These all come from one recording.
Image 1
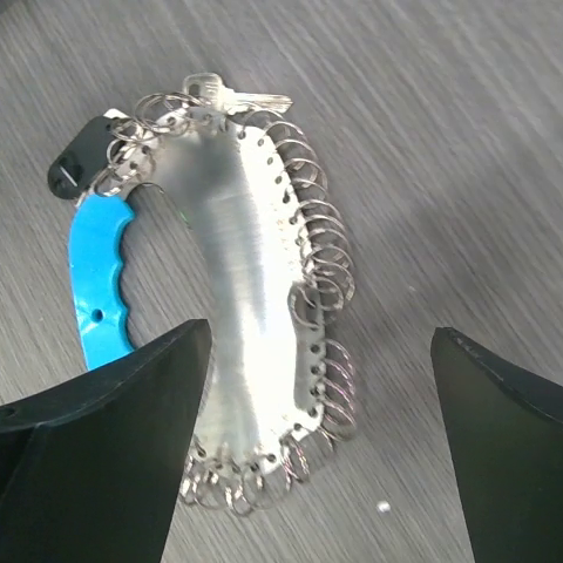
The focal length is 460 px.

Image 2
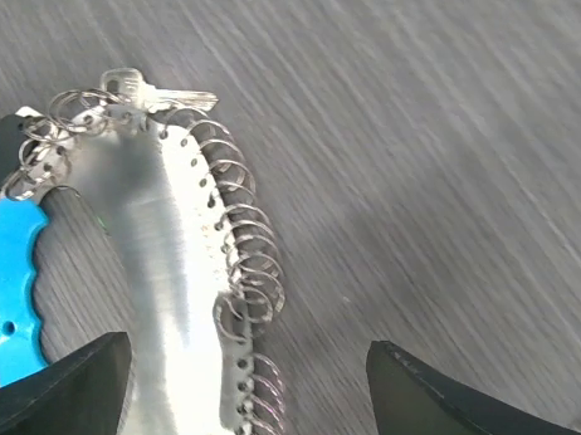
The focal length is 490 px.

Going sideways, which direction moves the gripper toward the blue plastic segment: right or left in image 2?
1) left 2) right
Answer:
1
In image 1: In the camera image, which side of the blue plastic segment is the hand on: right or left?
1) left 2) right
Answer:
2
